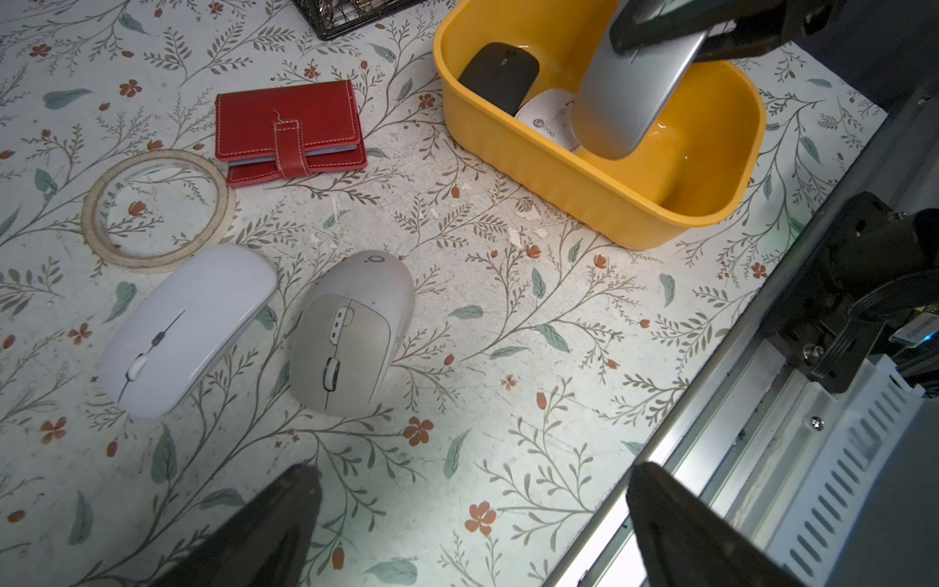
[request] First claim: the black mouse at pixel (500, 74) is not nearer the camera than the white mouse at pixel (360, 308). Second claim: the white mouse at pixel (360, 308) is not nearer the camera than the black mouse at pixel (500, 74). Which is mistaken, the first claim or the second claim?
[reply] The second claim
[request] Which word, right or left, makes 'the white mouse at pixel (360, 308) is not to the ___ of the gripper' true from the camera's view?
[reply] Right
